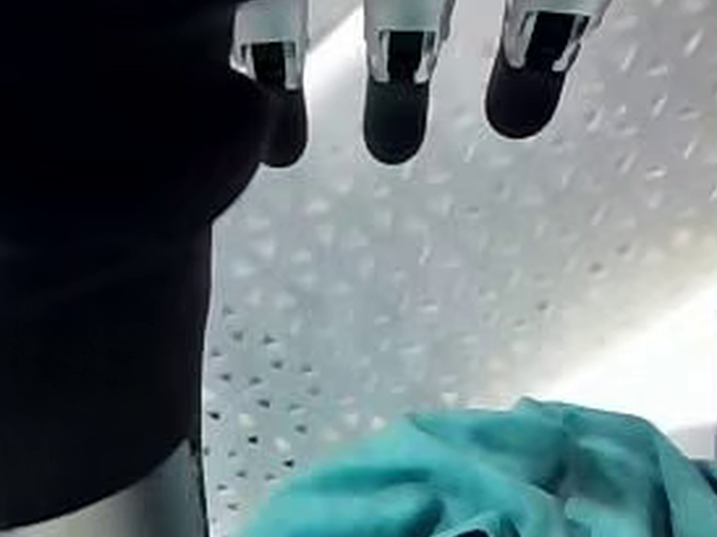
From the viewpoint, the spot at pixel <542, 58> is farther than the spot at pixel <192, 234> by approximately 0.085 metres.
The spot at pixel <540, 299> appears at a camera distance of 0.260 metres.
The distance between the camera and the spot at pixel <291, 305> comes out to 0.253 metres.
